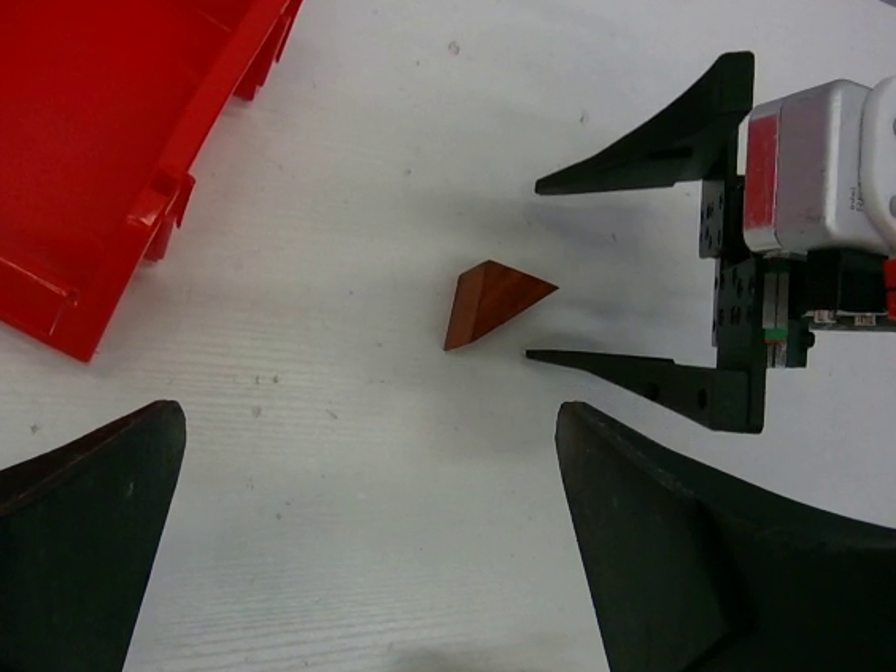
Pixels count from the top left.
<question>In which horizontal direction in the image should the gripper be moved to line up with the wedge?</question>
<answer>right</answer>
<question>To place the bin seen at <56, 132> at the wedge, which direction across the image would it travel, left or right?</question>
<answer>right</answer>
<question>Is the bin seen at <56, 132> located up or down from the wedge, as seen in the picture?</question>
<answer>up</answer>
